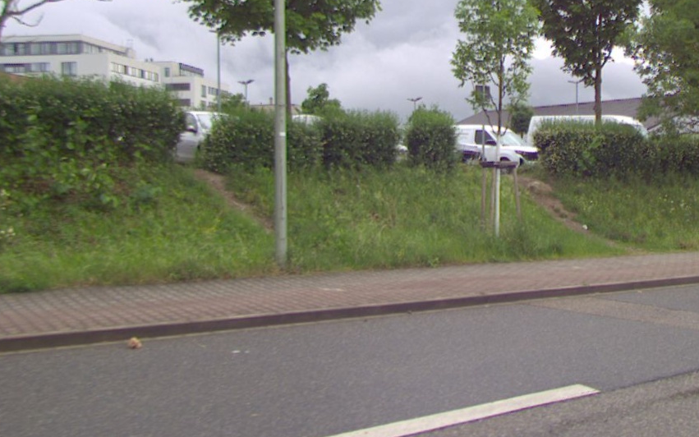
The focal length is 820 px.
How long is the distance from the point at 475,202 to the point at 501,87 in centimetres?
233

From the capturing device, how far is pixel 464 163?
21.7 m

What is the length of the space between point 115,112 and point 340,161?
16.1 feet

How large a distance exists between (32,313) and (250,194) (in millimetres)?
7065

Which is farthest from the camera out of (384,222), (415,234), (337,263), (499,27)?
(384,222)

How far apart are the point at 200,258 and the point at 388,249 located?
10.6 feet

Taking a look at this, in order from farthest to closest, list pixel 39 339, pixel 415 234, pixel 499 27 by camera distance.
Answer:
pixel 499 27 > pixel 415 234 > pixel 39 339

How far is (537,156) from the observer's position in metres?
21.8

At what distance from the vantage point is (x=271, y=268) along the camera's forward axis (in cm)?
1253

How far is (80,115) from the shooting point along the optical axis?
1498 cm

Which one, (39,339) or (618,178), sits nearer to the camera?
(39,339)

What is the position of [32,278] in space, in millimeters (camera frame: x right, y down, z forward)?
(-3878, 710, 10829)

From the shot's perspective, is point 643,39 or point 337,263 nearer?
point 337,263

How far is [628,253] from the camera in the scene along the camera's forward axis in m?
16.3

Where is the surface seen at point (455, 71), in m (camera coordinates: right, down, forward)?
(2.08, -2.76, 15.73)

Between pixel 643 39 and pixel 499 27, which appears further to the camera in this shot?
pixel 643 39

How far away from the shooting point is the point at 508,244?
15.1m

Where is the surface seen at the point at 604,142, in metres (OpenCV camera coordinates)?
(7.28, -2.09, 22.47)

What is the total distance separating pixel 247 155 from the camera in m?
16.9

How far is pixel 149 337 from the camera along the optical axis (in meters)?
8.39

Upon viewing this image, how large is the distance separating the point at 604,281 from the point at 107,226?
774cm

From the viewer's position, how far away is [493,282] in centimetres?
1162

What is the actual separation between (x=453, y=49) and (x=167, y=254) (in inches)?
288
